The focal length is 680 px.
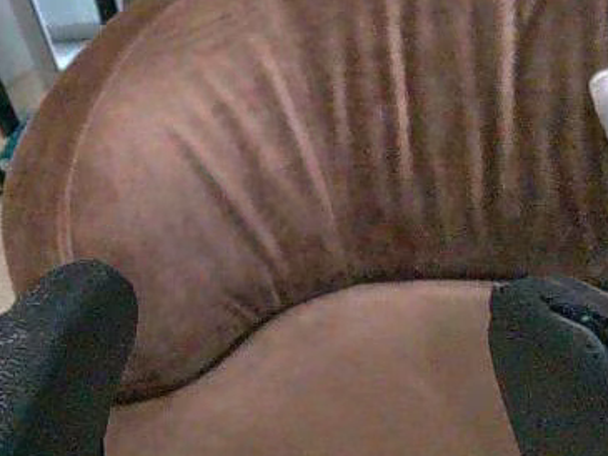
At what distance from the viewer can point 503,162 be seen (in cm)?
65.0

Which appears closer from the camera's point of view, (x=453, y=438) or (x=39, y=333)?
(x=39, y=333)

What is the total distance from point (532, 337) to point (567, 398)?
0.035 ft

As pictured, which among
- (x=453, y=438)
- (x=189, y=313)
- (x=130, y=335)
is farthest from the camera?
(x=189, y=313)

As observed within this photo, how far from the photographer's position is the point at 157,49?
0.623 meters

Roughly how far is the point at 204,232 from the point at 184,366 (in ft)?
0.432

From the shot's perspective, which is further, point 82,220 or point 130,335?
point 82,220

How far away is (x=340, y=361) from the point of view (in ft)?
2.090

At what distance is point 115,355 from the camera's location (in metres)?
0.091

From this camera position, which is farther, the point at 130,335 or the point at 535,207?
the point at 535,207

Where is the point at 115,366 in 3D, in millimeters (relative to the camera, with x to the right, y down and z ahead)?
(-26, 19, 91)

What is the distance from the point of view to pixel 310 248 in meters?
0.704

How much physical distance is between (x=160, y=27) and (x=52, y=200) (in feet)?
0.642

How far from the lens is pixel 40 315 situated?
0.253 ft

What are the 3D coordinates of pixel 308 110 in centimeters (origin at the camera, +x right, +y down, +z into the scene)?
(0.4, -11.3, 66.4)

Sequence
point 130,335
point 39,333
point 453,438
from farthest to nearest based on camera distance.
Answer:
point 453,438 → point 130,335 → point 39,333

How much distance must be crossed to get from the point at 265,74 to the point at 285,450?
34.5 centimetres

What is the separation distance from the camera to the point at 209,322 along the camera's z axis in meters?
0.652

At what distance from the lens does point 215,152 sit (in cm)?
63.3

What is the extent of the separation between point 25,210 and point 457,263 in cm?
42.3

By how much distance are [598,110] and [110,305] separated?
538 millimetres

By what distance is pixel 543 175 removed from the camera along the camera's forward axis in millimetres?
643

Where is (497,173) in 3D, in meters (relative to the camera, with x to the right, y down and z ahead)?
(0.182, -0.050, 0.655)
